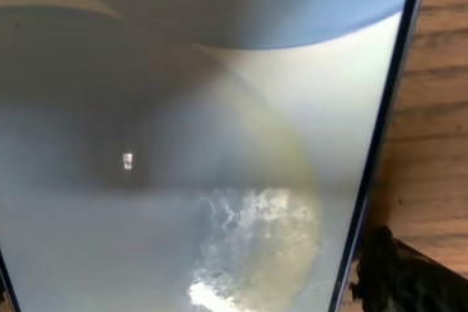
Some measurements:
Does the phone at (165, 24) lie closer than 3 inches to the tips of the claw? Answer yes or no.

Yes.

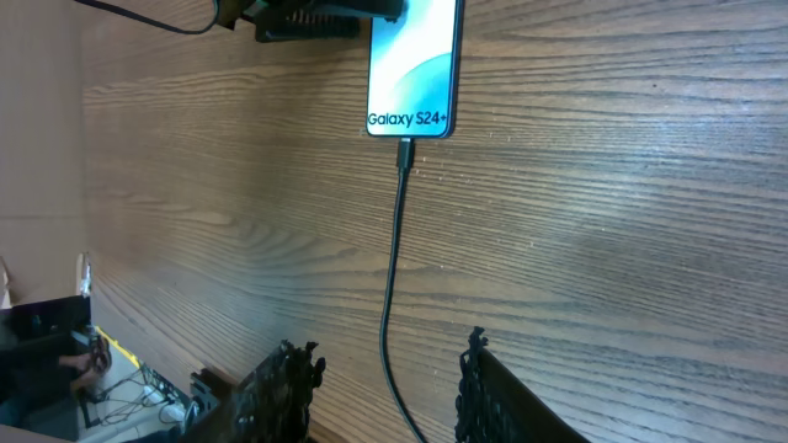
Does the phone at (414, 43) lie closer than 16 inches to the tips of the claw? Answer yes or no.

Yes.

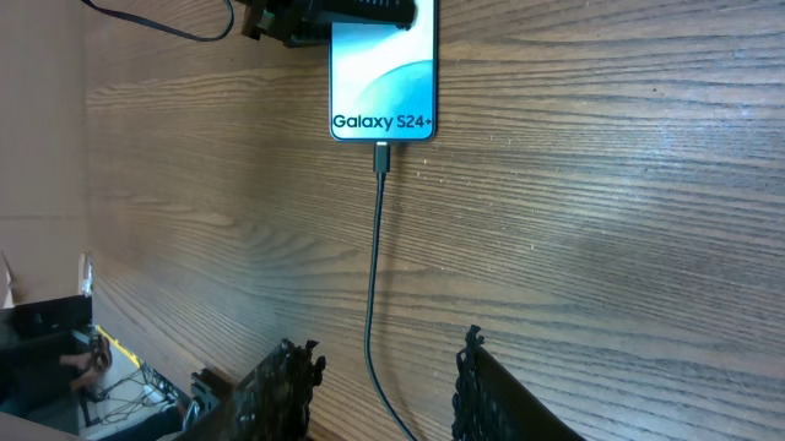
Does the phone at (383, 55) lie closer than 23 inches to the tips of the claw? Answer yes or no.

Yes.

